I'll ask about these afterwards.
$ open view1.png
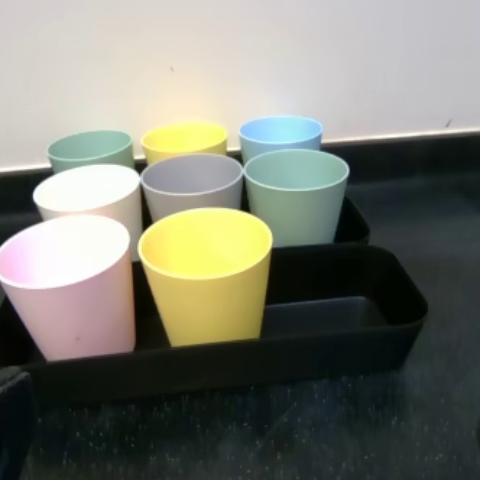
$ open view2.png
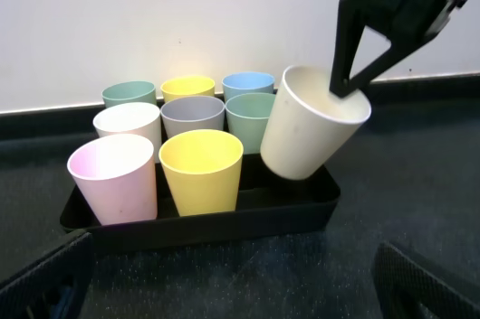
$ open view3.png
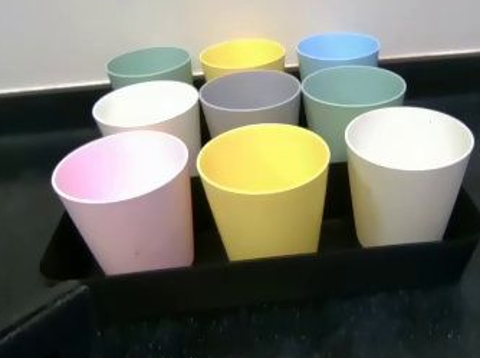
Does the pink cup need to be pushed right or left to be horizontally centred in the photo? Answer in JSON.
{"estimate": "right"}
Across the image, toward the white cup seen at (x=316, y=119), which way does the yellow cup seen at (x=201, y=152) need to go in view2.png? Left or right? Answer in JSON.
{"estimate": "right"}
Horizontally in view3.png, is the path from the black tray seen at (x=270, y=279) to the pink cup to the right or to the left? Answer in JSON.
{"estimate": "left"}
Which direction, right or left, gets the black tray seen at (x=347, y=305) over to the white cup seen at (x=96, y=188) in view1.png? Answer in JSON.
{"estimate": "left"}
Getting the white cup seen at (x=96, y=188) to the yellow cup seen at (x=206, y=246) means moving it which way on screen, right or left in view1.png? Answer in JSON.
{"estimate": "right"}
